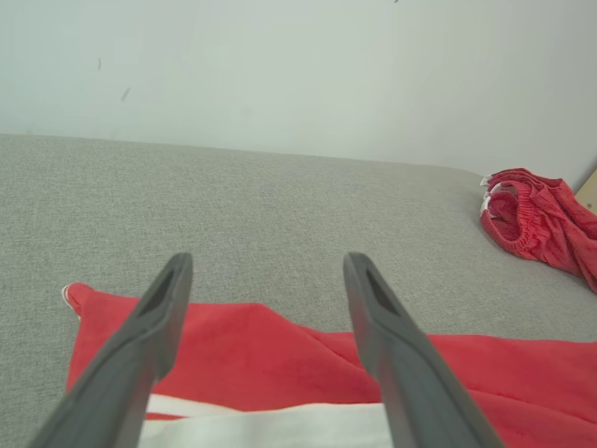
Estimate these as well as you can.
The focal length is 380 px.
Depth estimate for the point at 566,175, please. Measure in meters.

1.079 m.

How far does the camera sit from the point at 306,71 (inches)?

22.8 in.

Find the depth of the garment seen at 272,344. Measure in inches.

7.9 in.

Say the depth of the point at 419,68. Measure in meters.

0.666 m.

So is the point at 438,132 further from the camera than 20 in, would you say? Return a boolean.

True

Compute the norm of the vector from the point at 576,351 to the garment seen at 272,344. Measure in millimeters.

255 mm.

